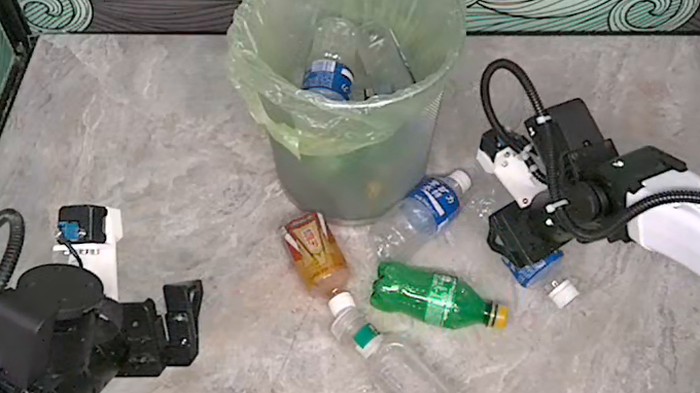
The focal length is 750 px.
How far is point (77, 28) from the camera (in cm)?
126.3
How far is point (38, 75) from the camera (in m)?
1.187
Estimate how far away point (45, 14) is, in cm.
124.2
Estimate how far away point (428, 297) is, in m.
0.879
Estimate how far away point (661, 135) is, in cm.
110.3
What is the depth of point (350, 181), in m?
0.941
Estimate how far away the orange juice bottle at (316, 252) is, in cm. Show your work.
True span ≈ 10.2 cm
Endpoints: (296, 216), (337, 287)
Span in pixels = √((337 - 296)² + (287 - 216)²) = 82 px
Depth = focal length · true span / span in pixels = 750 · 10.2 / 82 = 93.3 cm
